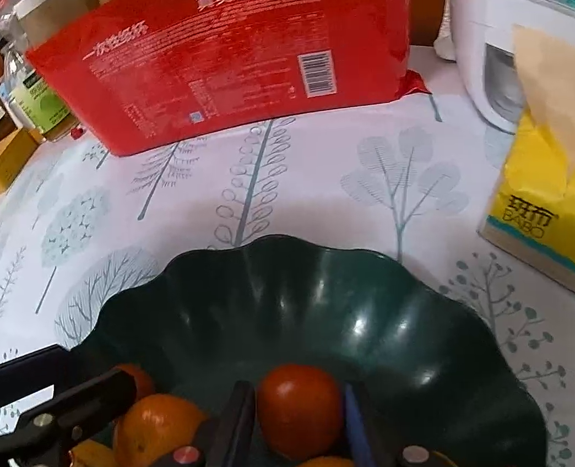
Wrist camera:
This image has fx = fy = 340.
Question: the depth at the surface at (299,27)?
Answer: The surface at (299,27) sits about 19.3cm away.

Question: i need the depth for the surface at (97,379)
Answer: I'd say 10.0cm.

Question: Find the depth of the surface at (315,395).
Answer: Around 10.3cm.

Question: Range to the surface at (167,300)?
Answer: Depth: 15.7cm.

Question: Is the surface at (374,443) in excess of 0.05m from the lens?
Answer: yep

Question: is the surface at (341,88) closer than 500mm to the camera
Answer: yep

